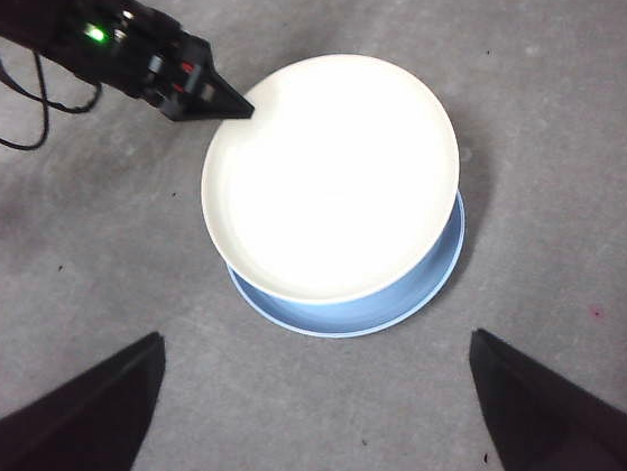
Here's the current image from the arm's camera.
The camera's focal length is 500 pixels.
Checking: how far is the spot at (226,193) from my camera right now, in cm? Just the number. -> 40.3
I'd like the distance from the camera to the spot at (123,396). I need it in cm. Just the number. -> 10.1
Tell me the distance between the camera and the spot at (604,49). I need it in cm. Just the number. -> 48.3
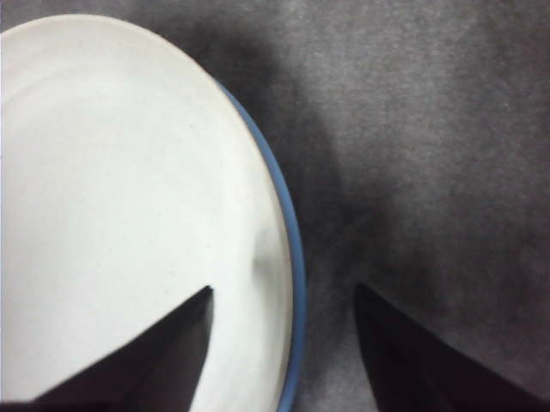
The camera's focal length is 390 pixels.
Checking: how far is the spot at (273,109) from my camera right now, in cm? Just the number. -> 15.6
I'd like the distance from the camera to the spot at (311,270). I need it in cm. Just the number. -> 14.2
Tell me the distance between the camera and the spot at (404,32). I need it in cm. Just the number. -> 14.0
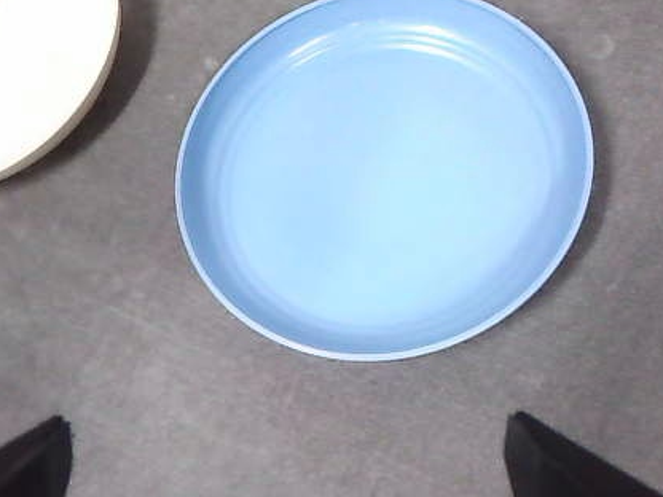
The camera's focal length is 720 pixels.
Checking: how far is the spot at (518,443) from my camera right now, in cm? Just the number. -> 11.7
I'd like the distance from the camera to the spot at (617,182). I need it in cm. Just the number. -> 35.5
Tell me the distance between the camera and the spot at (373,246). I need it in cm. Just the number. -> 36.0
